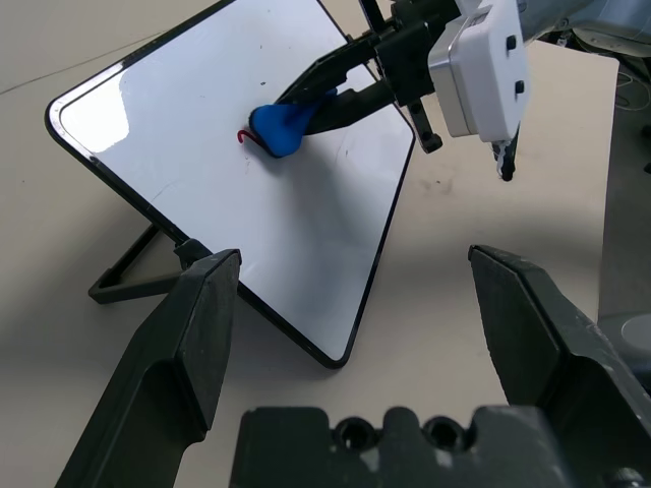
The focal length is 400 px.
Comparing how far pixel column 506, row 81 and pixel column 188, row 136 are from the camera, the nearer is pixel column 506, row 81.
Pixel column 178, row 399 appears at a camera distance of 8.0 centimetres.
The estimated depth of pixel column 140, row 364 from the camera is 7.3 centimetres.
Between pixel column 131, row 380 and pixel column 223, row 287, the one that lies farther from the camera is pixel column 223, row 287.
Pixel column 531, row 378 appears at a camera distance of 8.7 centimetres.
